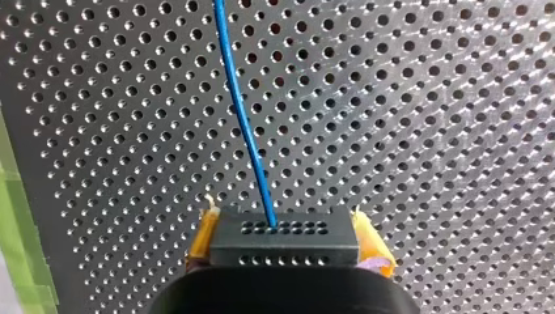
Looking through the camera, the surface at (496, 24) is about 11.5 inches away.
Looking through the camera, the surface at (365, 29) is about 11.7 inches away.
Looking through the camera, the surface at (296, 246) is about 4.1 inches away.
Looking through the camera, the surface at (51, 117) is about 13.1 inches away.
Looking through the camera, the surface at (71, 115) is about 13.1 inches away.
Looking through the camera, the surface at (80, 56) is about 12.3 inches away.
